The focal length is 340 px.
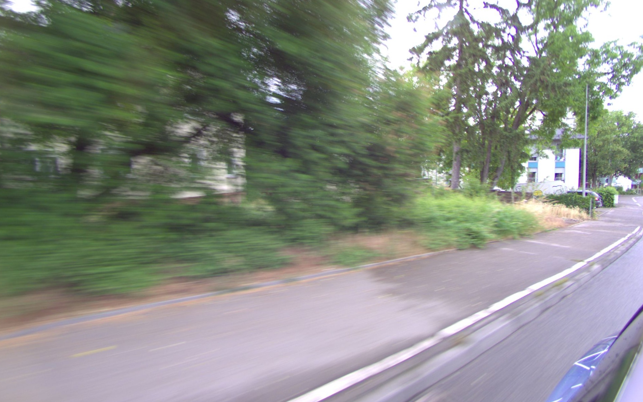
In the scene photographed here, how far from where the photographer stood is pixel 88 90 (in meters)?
3.20

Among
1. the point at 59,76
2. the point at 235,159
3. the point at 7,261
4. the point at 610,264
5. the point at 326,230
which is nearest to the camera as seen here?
the point at 59,76

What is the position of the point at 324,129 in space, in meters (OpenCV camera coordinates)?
(0.06, -1.29, 6.26)

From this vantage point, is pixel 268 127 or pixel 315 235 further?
pixel 315 235

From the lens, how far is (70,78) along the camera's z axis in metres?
3.01

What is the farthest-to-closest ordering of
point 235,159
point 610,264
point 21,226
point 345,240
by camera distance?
point 610,264, point 345,240, point 235,159, point 21,226

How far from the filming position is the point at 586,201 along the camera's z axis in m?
21.1

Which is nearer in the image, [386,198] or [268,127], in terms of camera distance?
[268,127]

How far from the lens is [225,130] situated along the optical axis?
531cm

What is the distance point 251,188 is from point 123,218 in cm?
174

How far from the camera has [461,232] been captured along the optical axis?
8.43 metres

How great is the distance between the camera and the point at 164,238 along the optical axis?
15.4ft

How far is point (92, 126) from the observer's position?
151 inches

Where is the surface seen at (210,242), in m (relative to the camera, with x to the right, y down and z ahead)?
(-1.60, 0.58, 4.80)

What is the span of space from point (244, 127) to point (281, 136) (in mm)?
733

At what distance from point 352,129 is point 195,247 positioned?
3.61 metres

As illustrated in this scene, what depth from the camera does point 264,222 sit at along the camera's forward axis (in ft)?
19.3

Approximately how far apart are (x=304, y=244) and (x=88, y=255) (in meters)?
3.29

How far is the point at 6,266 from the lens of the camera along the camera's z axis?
331cm

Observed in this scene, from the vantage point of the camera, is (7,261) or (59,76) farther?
(7,261)

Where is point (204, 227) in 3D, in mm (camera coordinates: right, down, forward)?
(-1812, 392, 5151)

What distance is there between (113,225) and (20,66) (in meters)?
2.04

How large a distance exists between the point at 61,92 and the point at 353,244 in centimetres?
471
